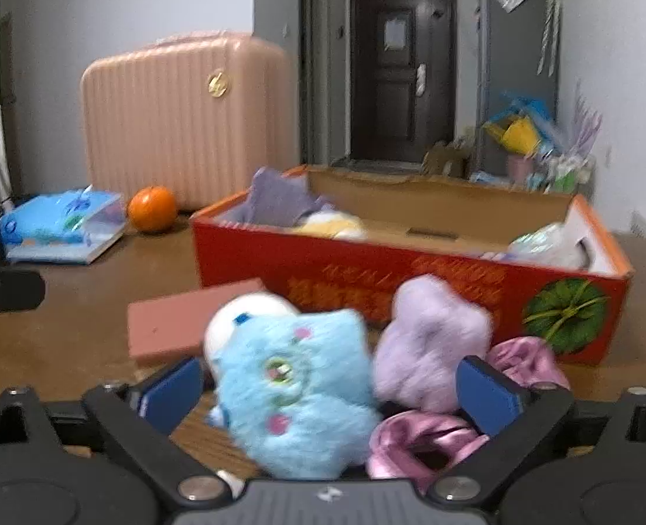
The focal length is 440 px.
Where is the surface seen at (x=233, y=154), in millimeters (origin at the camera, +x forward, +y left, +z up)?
(520, 110, 133)

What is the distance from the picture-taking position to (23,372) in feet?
0.83

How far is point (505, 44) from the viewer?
2447 millimetres

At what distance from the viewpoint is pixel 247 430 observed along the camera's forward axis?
0.17 meters

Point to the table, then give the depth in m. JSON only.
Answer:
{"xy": [55, 351], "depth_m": 0.282}

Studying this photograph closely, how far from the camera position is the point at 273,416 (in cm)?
17.7

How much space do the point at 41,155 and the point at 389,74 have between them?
12.004 feet

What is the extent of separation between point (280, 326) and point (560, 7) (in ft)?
9.98

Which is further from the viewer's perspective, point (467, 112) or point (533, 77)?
point (467, 112)

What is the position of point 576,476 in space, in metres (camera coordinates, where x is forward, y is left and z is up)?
(0.053, -0.039, -0.033)

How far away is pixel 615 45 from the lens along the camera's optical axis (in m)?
1.33

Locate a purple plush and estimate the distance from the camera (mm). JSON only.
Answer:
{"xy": [427, 338], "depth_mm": 187}

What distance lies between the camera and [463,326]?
0.599ft

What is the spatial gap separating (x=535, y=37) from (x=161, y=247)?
2865 mm

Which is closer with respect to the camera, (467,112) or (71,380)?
(71,380)

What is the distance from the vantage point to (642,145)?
115.2 centimetres

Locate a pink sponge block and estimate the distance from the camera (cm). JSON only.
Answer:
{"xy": [180, 319], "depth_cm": 26.9}

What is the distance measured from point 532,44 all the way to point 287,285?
2892 mm

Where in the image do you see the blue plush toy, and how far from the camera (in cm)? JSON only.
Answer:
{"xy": [298, 397], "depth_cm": 18.3}

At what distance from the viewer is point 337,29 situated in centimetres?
398.7

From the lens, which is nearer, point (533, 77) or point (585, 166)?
point (585, 166)
